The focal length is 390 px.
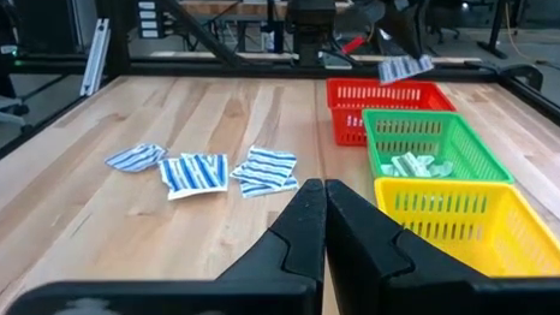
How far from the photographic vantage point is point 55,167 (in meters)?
0.45

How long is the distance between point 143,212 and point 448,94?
0.54 m

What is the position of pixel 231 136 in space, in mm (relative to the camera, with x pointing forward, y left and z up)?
(520, 63, 28)

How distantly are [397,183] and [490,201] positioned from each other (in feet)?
0.26

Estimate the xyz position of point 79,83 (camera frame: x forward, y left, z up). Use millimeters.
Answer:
(702, 356, 132)

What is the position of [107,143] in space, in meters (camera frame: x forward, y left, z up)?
(0.501, 0.217, 0.018)

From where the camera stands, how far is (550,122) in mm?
563

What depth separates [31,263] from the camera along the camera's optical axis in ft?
1.05

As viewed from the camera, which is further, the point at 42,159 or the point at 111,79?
the point at 111,79

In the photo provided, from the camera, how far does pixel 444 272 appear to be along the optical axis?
0.200 feet

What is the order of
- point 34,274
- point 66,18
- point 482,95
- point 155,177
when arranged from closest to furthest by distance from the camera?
point 34,274, point 155,177, point 482,95, point 66,18

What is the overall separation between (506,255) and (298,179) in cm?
20.6

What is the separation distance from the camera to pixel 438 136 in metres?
0.45

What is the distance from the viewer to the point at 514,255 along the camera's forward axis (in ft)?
0.94

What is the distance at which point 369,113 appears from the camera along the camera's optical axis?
1.455 feet

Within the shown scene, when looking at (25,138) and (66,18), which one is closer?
(25,138)

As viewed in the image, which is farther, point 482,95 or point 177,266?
point 482,95

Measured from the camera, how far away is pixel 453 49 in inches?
152.09

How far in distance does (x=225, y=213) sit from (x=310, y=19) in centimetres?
43.7

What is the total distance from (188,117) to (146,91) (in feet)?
0.48

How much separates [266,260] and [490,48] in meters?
4.61

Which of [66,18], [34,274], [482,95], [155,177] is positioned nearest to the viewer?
[34,274]

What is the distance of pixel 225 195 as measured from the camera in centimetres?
40.1
